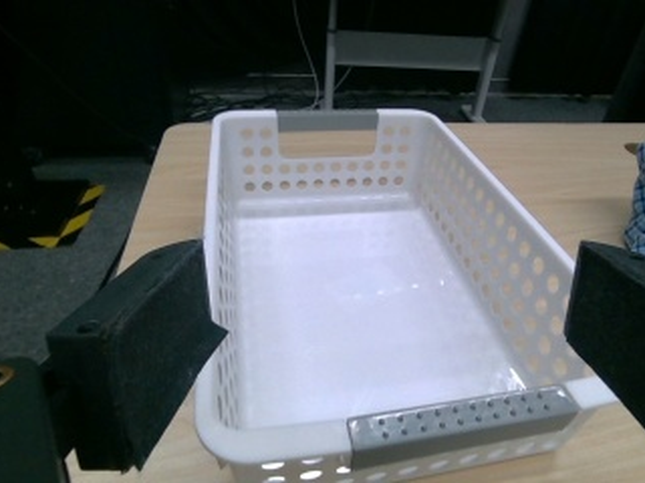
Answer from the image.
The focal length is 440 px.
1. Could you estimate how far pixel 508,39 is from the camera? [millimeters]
2319
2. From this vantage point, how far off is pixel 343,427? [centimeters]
13.5
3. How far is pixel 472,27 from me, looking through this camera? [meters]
2.038
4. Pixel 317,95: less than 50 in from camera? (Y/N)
N
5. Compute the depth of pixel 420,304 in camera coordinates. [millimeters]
279
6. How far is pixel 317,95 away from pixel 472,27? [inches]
32.4
